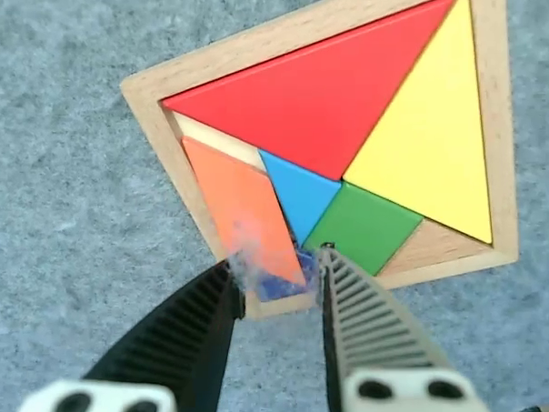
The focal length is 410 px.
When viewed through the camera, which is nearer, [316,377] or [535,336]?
[535,336]

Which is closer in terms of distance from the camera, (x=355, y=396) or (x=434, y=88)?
(x=355, y=396)

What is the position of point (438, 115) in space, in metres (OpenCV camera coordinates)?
(0.054, -0.030, 0.137)

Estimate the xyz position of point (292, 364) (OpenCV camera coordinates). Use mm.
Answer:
(10, 86, 225)

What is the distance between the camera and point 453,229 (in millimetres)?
163

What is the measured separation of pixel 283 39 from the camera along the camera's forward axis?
0.127m

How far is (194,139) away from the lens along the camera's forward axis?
14.9 centimetres

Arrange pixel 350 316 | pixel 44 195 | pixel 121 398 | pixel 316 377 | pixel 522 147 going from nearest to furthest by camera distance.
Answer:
pixel 121 398 → pixel 350 316 → pixel 522 147 → pixel 44 195 → pixel 316 377

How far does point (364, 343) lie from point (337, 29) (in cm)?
9.1

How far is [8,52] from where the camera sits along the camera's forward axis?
141mm

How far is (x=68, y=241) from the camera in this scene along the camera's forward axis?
0.607 feet

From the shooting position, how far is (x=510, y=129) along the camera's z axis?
0.456 feet

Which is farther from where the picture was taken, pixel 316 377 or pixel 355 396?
pixel 316 377

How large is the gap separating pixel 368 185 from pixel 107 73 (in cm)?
10.1

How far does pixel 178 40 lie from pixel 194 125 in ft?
0.094

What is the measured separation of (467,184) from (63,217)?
0.540ft

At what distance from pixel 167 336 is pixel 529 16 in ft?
0.463

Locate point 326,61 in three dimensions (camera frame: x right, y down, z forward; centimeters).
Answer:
(1.6, -4.5, 12.9)

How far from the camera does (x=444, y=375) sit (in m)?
0.078

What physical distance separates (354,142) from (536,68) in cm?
6.4

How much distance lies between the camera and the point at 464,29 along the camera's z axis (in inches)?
4.81

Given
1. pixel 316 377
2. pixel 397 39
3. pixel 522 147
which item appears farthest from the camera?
pixel 316 377

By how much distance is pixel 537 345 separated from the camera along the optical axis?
0.208 metres
